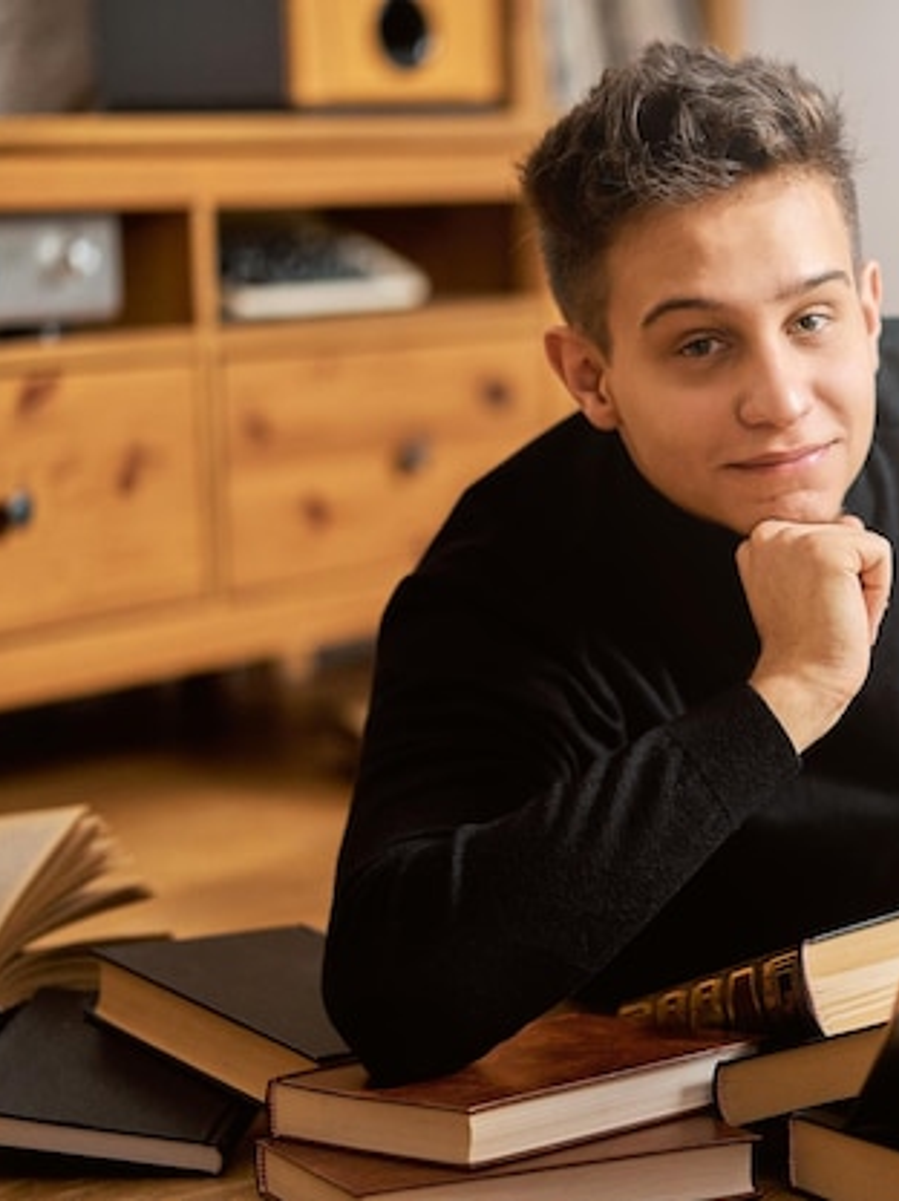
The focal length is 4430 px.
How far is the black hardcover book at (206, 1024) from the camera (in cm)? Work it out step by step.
Edges: (94, 1013), (327, 1013)
Physical span: about 13.6 cm
Span in the image = 327 - 94 = 233 px
Distance from the camera = focal length * physical span / span in the image = 4430 * 13.6 / 233 = 258.6 cm
